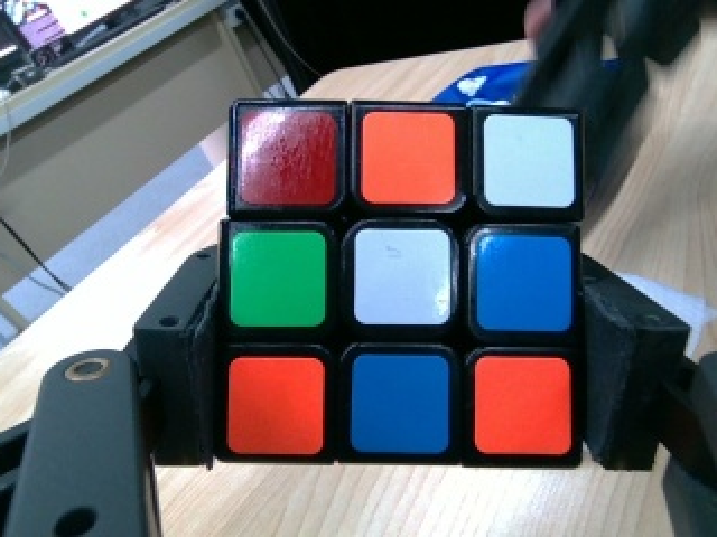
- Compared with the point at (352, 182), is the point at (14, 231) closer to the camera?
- No
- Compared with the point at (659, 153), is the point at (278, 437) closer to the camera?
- Yes
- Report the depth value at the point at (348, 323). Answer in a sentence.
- It's about 8.2 centimetres away.
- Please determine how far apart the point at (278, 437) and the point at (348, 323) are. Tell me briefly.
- 2.2 centimetres
